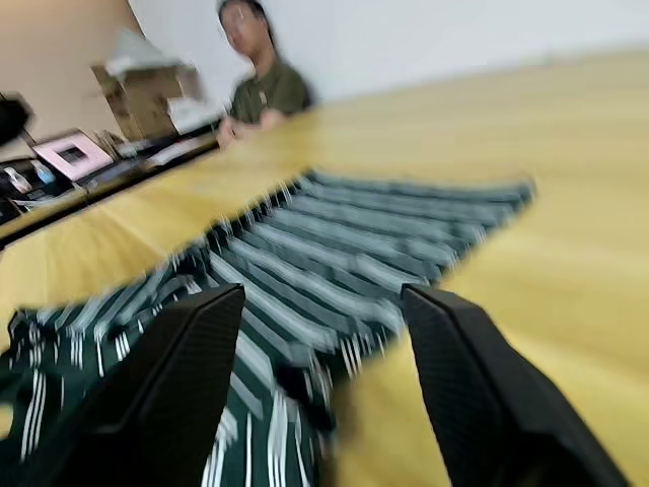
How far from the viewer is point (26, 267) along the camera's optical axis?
0.500 m

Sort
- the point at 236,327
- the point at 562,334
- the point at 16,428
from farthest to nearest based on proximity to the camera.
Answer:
the point at 16,428, the point at 562,334, the point at 236,327

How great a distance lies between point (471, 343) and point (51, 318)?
358 mm

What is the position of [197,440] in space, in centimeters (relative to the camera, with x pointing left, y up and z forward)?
(2.9, -4.0, 7.0)

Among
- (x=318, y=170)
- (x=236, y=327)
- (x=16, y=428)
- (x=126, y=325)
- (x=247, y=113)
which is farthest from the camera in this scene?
(x=247, y=113)

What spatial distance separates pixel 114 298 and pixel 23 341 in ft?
0.319

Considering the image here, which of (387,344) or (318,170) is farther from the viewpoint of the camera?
(318,170)

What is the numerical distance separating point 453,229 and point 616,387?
0.136 meters

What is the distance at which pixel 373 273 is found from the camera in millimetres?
225

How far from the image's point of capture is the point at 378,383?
0.159 metres

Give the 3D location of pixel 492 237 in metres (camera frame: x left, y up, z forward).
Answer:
(-0.118, 0.018, 0.217)

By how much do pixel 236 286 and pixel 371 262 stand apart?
0.152 metres

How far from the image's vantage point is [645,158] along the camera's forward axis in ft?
0.756

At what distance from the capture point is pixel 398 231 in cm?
25.7

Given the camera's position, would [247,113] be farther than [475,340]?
Yes

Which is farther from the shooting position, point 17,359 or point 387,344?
point 17,359

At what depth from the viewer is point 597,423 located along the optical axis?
118mm

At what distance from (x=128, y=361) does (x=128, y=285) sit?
28.7 centimetres

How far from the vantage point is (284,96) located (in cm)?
107.0

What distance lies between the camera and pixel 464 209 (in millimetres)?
251

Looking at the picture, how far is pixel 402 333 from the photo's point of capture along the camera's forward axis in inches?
6.98

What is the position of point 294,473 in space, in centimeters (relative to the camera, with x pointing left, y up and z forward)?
(1.2, -8.5, 12.6)

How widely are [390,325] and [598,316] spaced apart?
10.2 cm
